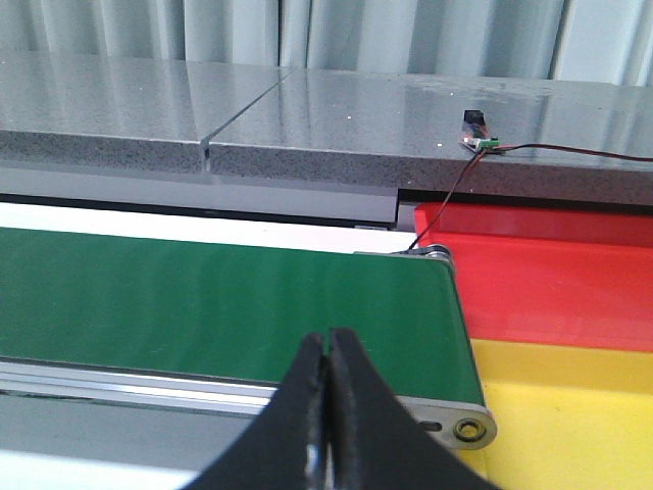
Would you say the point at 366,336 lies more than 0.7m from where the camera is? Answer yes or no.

No

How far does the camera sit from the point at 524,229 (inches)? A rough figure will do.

23in

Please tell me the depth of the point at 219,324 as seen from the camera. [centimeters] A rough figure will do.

31cm

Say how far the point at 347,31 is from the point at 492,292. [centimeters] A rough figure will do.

93cm

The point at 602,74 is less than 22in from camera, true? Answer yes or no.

No

